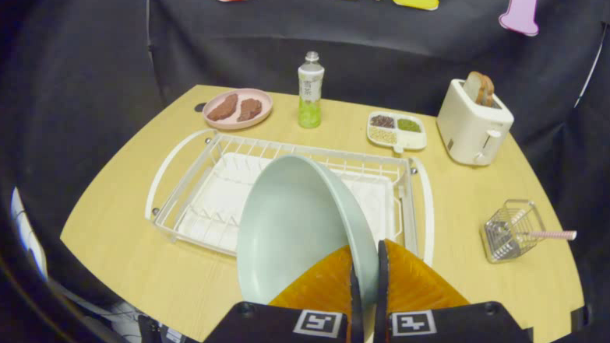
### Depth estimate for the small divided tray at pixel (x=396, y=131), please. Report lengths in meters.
Roughly 0.614 m.

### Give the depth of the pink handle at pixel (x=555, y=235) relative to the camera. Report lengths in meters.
Roughly 0.210 m.

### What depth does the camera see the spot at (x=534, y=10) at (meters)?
Roughly 0.363 m.

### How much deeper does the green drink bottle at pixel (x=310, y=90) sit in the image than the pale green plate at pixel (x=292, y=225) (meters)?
Roughly 0.324 m.

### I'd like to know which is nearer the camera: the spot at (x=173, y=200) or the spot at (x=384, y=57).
The spot at (x=173, y=200).

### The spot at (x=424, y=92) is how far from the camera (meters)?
Roughly 0.723 m.

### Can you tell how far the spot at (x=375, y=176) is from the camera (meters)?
Roughly 0.492 m.

